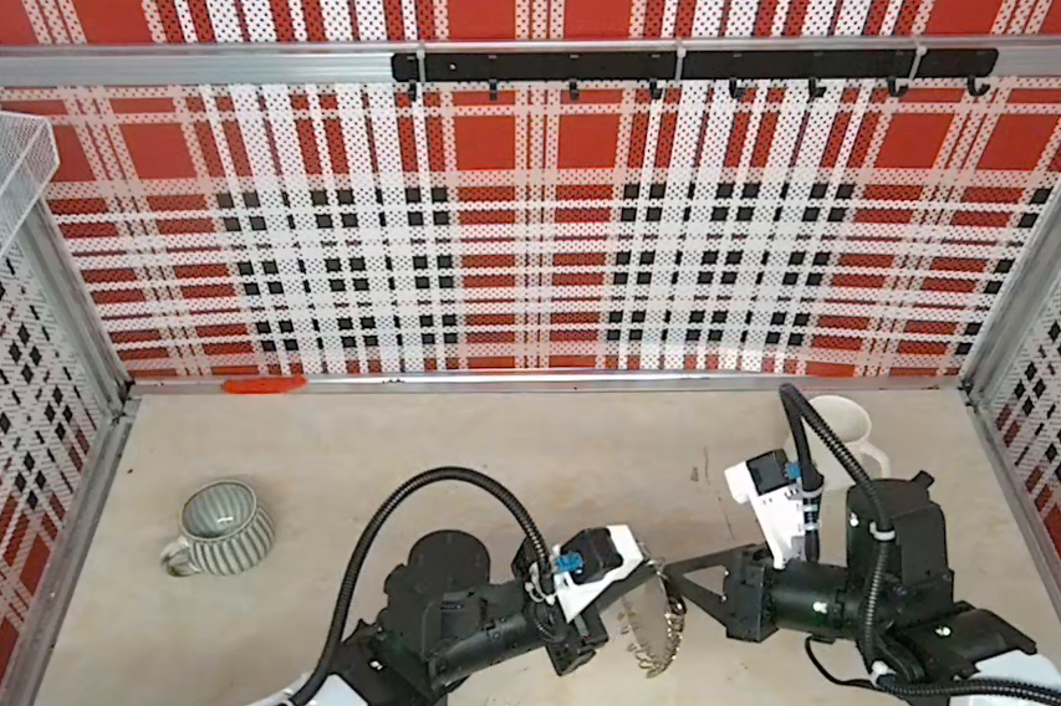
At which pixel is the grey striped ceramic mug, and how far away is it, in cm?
(224, 523), 109.0 cm
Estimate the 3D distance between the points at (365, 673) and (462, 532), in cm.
12.2
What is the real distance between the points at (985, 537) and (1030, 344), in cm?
28.4
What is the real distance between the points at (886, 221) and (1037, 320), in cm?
24.0
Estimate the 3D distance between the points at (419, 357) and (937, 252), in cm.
68.6
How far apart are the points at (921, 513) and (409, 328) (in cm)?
79.0
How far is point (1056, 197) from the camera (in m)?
1.059
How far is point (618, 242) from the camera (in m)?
1.139
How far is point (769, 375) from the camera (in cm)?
129.2
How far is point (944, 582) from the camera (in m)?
0.646
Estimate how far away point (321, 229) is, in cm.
111.8
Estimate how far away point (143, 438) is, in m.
1.214
